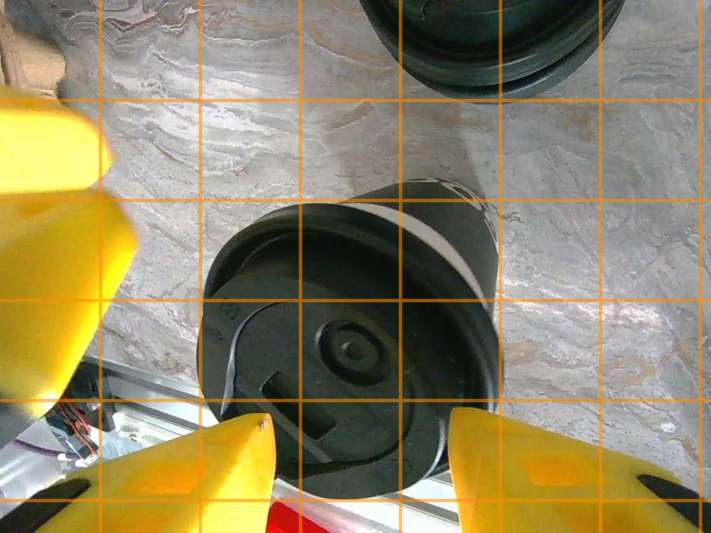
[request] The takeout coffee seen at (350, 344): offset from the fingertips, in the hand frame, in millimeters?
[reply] I'd say 3 millimeters left, 11 millimeters up and 17 millimeters forward.
